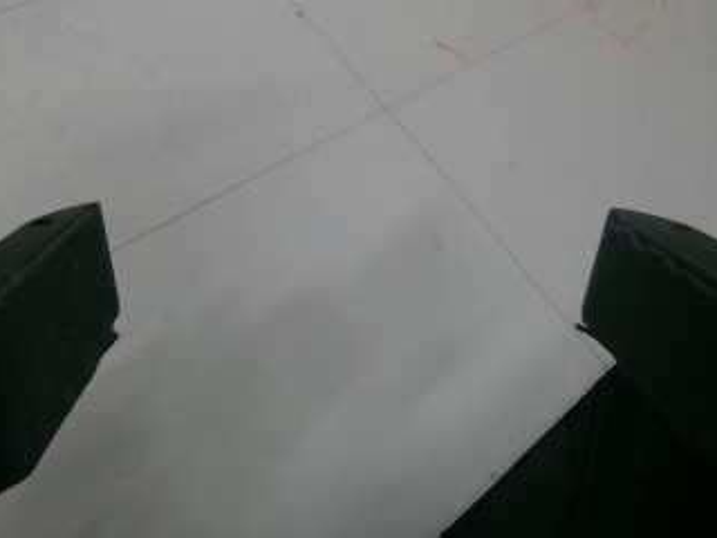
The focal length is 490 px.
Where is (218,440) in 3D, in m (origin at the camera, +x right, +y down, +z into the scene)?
(-0.033, 0.040, 0.111)

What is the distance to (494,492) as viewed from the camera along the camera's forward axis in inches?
4.87

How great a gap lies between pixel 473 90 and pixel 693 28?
12.4 centimetres

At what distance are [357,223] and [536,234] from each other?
0.194 ft

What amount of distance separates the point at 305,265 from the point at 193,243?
1.23 inches

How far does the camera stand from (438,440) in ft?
0.41

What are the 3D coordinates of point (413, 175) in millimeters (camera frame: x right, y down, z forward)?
(17, -30, 157)

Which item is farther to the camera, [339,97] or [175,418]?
[339,97]

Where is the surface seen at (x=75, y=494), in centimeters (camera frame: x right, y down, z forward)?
(-6.1, 4.8, 9.9)

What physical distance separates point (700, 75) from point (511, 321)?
0.15 m

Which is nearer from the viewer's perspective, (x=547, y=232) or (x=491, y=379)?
(x=491, y=379)

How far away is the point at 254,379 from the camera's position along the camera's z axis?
4.67 inches

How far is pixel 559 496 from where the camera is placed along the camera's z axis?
0.419ft

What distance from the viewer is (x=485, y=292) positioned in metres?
0.15

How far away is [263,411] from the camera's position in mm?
116

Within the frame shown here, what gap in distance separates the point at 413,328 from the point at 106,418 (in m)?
0.08

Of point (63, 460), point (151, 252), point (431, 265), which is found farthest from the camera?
point (431, 265)

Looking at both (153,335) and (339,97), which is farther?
(339,97)

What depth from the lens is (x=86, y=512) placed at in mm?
98

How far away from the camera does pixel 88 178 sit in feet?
0.42

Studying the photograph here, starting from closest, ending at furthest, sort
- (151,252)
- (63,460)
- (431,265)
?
(63,460) < (151,252) < (431,265)

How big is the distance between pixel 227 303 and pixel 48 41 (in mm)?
102

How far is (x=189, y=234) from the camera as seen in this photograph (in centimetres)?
12.9
